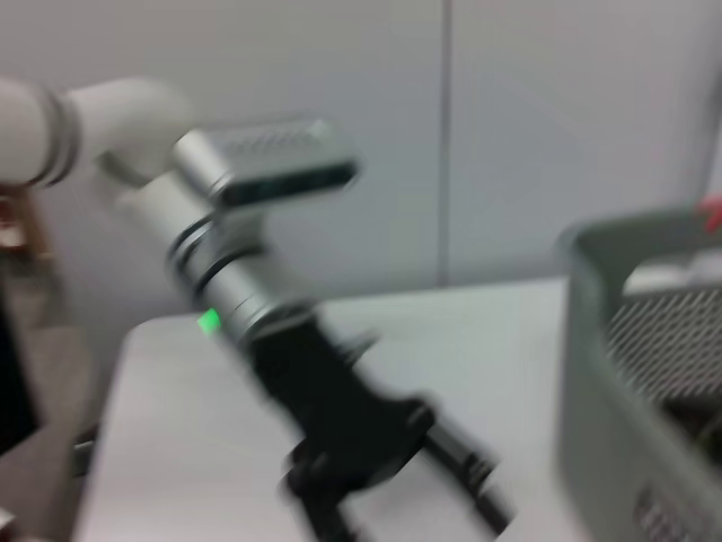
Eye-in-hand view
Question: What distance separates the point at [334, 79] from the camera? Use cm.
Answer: Around 61.1 cm.

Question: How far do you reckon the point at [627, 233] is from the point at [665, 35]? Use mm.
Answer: 298 mm or so.

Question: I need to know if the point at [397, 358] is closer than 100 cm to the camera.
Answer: yes

